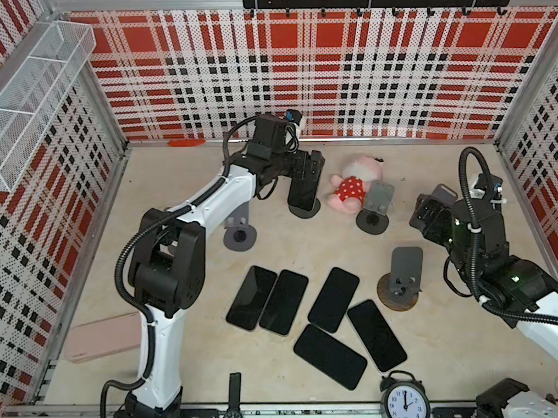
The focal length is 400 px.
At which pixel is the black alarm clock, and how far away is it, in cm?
(405, 402), 75.5 cm
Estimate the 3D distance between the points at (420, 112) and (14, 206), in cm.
106.3
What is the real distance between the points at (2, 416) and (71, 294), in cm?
27.2
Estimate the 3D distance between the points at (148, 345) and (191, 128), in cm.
78.7
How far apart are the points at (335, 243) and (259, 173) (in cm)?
40.0
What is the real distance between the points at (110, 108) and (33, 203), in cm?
39.2
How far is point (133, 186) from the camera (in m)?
1.125
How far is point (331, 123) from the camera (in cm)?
126.7
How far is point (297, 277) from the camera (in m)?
0.951
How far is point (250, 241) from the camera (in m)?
1.018
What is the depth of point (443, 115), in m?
1.221
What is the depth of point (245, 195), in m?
0.696
